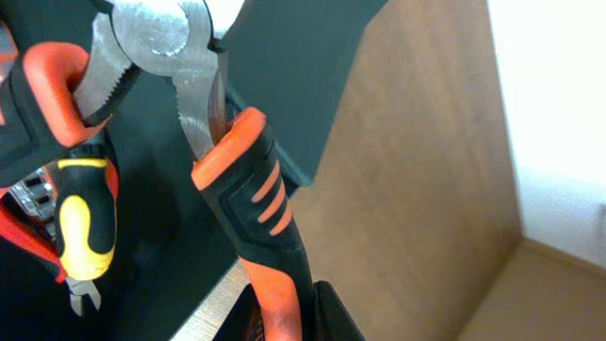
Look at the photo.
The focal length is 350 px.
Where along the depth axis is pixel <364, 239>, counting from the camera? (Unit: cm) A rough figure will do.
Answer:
It's 42 cm away.
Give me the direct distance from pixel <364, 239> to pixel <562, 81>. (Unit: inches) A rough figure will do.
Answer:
Roughly 13 in.
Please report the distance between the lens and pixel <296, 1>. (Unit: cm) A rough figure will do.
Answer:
About 23 cm from the camera.
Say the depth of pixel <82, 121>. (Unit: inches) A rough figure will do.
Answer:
Close to 3 in.
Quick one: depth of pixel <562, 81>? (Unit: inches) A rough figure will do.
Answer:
It's 18 in away.
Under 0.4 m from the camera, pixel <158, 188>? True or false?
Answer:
true
